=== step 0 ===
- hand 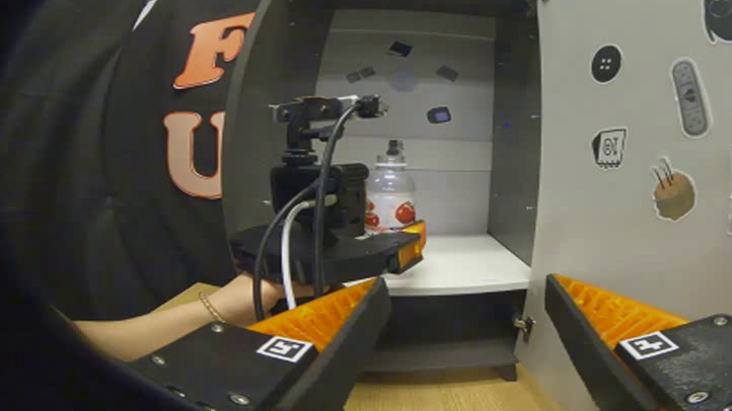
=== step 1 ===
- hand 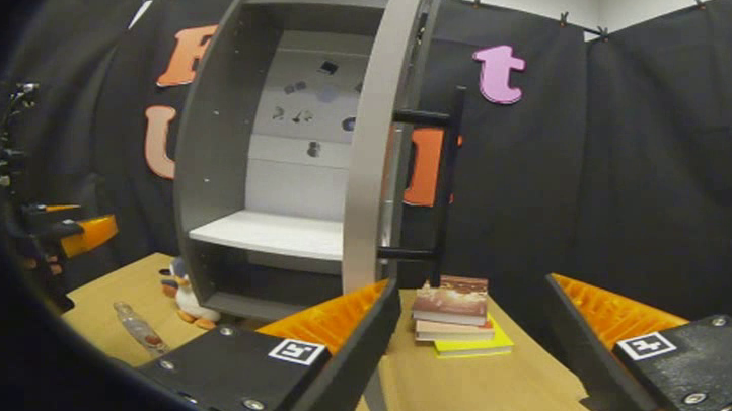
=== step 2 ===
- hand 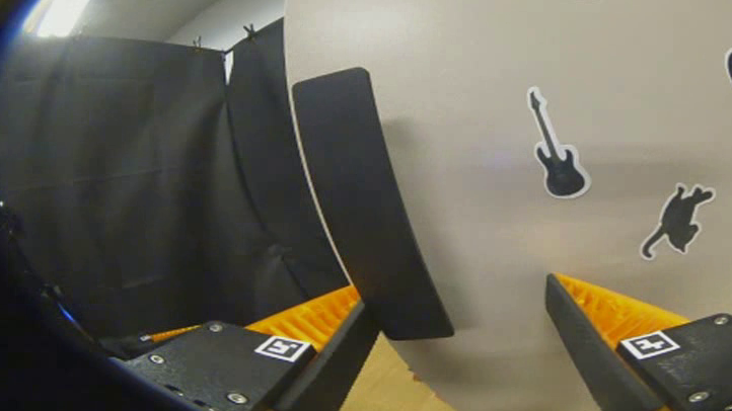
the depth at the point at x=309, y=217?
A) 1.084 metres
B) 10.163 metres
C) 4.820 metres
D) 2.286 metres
A)
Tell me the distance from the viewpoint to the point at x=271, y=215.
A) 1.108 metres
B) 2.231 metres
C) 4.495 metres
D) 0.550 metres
A)
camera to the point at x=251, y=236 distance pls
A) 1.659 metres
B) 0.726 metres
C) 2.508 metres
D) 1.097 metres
D)
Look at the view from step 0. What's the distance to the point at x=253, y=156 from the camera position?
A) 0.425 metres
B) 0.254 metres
A)
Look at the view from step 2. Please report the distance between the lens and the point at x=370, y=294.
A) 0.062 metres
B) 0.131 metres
B)
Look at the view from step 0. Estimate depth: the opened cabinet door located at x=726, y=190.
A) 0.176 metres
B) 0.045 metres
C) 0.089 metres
C)
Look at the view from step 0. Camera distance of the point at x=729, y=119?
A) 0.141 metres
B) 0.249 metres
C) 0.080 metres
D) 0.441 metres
C)
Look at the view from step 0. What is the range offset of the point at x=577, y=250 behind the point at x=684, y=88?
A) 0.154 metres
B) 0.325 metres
A)
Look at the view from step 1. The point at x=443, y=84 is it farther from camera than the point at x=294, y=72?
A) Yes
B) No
A)
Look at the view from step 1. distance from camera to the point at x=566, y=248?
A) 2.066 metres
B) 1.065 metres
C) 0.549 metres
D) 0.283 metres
B)
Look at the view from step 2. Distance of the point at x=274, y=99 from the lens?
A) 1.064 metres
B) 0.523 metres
A)
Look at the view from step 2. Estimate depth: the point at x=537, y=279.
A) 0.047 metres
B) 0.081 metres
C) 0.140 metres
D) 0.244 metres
C)
